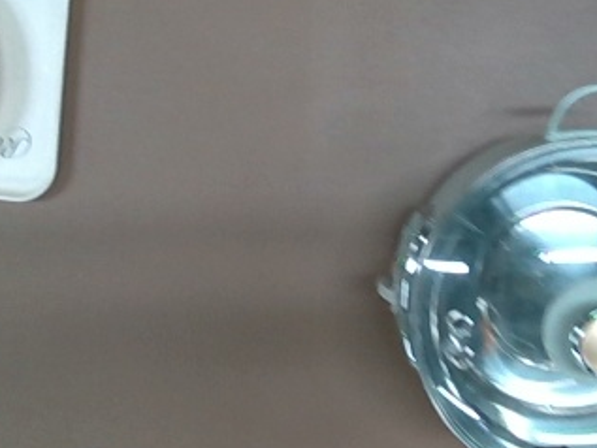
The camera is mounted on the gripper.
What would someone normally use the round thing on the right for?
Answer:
Cooking food
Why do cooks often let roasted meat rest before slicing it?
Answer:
Resting helps the meat hold on to more of its juices when it's cut.
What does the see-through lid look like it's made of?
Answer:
It looks like it's made mostly of clear glass.
At what distance from the camera does the pot at pixel (590, 305) appear? [cm]
Answer:
43.1 cm
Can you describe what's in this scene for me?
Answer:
A round pot with a shiny, see-through lid sits on the right, partly cut off by the edge of the photo. In the top left corner is part of a white, round-cornered plate or tray with a raised design on it. Both rest on a plain brownish surface that is otherwise empty.
